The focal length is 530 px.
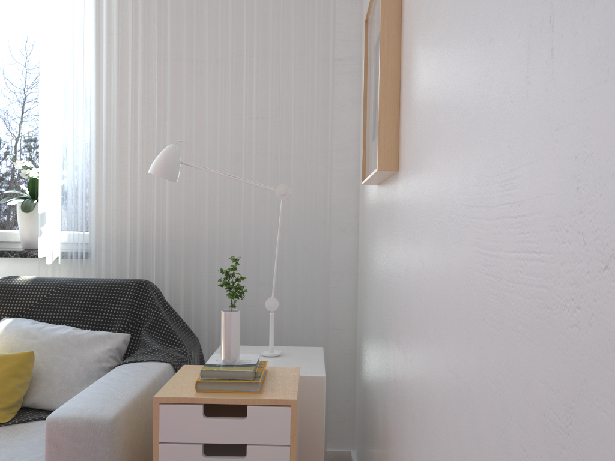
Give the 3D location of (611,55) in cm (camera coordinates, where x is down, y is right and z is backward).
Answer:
(-12, 20, -36)

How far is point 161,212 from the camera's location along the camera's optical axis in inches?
90.7

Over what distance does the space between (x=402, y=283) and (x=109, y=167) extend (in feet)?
5.25

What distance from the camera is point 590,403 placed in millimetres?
377

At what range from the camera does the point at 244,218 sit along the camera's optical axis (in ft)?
7.64

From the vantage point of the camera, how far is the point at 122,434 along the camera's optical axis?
134cm

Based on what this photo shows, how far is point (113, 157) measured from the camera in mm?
2308

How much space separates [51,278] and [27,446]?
2.69ft

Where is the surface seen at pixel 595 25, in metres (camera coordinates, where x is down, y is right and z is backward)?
(-0.15, 0.20, -0.38)

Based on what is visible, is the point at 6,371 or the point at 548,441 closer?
the point at 548,441

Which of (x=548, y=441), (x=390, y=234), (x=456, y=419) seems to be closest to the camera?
(x=548, y=441)

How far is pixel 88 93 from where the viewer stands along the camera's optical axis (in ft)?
7.53

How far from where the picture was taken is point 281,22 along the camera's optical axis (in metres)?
2.30

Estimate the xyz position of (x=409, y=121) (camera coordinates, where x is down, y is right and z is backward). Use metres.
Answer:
(-0.25, 0.22, -1.13)

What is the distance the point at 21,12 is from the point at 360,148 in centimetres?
182

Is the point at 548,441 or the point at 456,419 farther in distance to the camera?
the point at 456,419

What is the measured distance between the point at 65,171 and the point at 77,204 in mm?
153

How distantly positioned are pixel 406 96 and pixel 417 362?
568 mm

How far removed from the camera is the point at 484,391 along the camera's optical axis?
24.0 inches

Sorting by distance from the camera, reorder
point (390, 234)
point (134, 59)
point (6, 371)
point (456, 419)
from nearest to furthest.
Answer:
point (456, 419) < point (390, 234) < point (6, 371) < point (134, 59)

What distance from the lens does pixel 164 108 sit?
229 cm

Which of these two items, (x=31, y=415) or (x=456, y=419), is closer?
(x=456, y=419)

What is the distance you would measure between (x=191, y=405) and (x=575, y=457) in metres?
1.04
